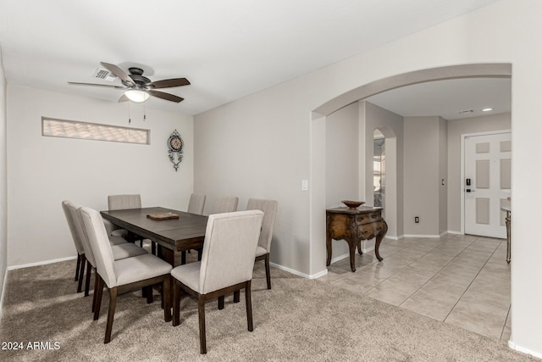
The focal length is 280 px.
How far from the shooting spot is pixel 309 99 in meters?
3.24

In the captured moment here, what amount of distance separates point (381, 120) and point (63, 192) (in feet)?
17.1

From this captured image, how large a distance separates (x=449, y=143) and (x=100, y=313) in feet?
21.9

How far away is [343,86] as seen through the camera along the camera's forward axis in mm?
2896

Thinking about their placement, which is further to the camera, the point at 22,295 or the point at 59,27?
the point at 22,295

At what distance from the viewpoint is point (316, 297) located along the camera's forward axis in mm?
2746

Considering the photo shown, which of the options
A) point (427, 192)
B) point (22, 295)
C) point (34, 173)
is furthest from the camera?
point (427, 192)

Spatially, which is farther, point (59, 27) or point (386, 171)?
point (386, 171)

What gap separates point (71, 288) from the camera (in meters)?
2.94

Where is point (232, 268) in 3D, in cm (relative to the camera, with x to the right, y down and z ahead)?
(-28, 63, 200)

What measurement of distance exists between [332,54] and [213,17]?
4.04ft

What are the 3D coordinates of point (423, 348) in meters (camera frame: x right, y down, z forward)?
(1.06, 1.15, 1.93)

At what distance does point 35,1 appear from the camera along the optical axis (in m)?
1.94

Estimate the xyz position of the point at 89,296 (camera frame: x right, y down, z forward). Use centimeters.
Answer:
(-178, 113, 273)

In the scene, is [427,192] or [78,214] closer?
[78,214]

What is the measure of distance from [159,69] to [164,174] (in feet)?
7.47

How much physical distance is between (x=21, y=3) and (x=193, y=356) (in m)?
2.71

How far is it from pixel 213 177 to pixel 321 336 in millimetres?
3317

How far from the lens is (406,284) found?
10.1 feet

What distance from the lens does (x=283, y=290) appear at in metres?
2.91

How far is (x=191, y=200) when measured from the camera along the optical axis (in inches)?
167

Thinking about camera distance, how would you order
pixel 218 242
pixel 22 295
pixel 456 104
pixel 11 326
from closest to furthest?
pixel 218 242
pixel 11 326
pixel 22 295
pixel 456 104

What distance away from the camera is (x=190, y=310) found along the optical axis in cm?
245
